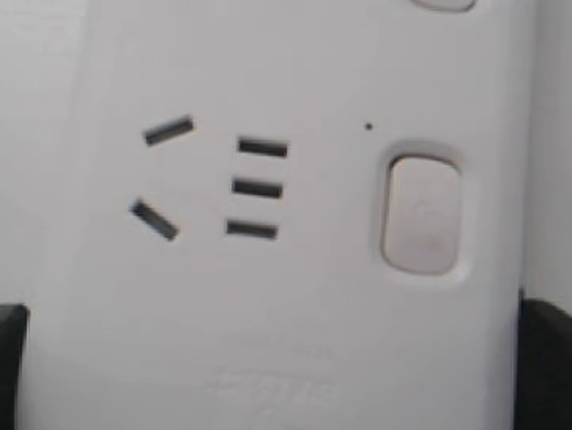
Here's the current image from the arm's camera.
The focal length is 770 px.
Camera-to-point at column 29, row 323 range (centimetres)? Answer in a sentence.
The camera is 10.7 cm from the point at column 29, row 323.
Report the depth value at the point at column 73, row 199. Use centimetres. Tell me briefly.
Looks like 10.8 cm.
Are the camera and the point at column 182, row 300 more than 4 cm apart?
yep
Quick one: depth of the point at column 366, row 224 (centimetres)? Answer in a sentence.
That's 11.0 cm.
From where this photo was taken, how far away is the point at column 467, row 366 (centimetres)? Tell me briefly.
About 10.8 cm.
